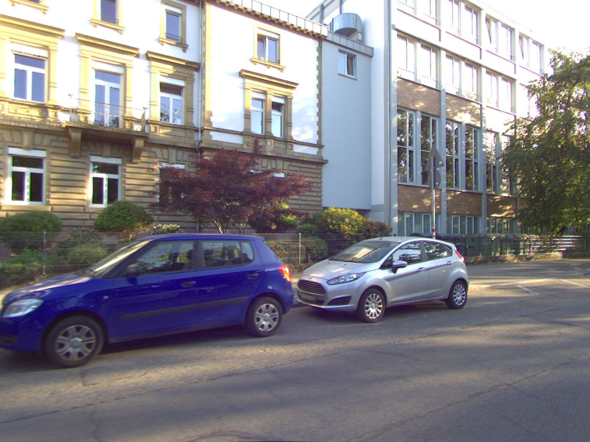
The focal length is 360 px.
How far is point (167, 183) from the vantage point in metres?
11.9

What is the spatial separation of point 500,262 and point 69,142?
19.7m

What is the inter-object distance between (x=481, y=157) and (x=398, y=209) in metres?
9.21

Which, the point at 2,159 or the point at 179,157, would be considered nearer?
the point at 2,159

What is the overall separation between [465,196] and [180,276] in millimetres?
24758

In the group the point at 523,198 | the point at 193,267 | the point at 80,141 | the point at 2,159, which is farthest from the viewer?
the point at 523,198

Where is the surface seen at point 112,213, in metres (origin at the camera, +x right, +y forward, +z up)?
(-6.34, 12.30, 0.25)

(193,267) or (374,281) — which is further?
(374,281)

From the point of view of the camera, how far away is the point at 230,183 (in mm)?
11889

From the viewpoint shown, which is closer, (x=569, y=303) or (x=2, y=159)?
(x=569, y=303)

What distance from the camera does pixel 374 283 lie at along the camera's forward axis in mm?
6618

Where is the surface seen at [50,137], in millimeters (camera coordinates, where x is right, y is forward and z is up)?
(-9511, 13711, 3105)

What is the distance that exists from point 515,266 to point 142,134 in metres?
16.7

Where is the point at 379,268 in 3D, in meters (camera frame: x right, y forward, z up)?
(1.52, 6.62, -0.83)

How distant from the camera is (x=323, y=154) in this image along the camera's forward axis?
813 inches

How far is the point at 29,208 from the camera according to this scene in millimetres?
13319

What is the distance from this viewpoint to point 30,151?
13.4 metres

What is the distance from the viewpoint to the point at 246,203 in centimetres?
1197

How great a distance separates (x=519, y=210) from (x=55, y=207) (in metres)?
28.0

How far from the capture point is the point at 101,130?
14100mm

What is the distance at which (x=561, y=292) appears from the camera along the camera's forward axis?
9.73m

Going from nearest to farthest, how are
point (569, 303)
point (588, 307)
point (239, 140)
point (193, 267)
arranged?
point (193, 267) → point (588, 307) → point (569, 303) → point (239, 140)

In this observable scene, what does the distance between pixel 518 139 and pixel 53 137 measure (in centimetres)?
2873
